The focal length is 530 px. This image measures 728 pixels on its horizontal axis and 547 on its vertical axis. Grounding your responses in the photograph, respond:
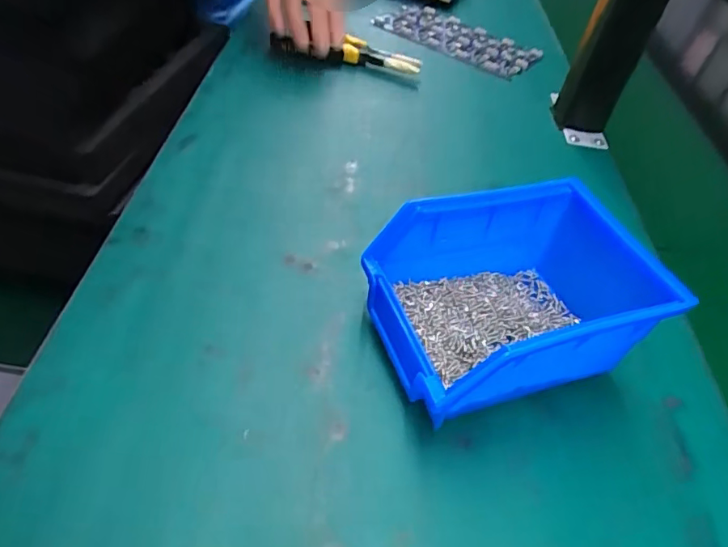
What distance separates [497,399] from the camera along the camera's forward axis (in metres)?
0.290

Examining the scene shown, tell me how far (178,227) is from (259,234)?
0.055 m

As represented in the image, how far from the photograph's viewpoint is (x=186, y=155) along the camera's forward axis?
423mm

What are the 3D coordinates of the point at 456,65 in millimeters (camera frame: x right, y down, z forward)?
(106, -238, 608)

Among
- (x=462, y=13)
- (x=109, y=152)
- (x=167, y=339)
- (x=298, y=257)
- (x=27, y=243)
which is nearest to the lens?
(x=167, y=339)

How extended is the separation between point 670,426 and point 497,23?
2.207 feet

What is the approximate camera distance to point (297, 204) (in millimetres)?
396

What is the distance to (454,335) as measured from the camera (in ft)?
1.011

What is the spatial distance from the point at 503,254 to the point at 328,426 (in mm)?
159

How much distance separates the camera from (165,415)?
0.277 meters

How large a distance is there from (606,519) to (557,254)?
164 mm

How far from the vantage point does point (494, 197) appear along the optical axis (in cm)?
31.4

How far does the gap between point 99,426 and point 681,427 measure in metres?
0.315

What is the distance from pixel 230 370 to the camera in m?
0.298

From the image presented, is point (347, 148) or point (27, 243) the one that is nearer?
point (347, 148)

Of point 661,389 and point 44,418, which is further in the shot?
point 661,389

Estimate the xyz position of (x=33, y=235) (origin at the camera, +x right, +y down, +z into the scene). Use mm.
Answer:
(-316, -37, 509)

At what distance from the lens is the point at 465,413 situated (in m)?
0.288

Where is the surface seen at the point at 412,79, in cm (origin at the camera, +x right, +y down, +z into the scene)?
(5.1, -20.4, 56.0)

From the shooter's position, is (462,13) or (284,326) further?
(462,13)

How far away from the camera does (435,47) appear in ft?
2.098

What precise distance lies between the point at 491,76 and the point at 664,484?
0.465m

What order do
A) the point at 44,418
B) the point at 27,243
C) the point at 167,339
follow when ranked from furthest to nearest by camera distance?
the point at 27,243 > the point at 167,339 > the point at 44,418
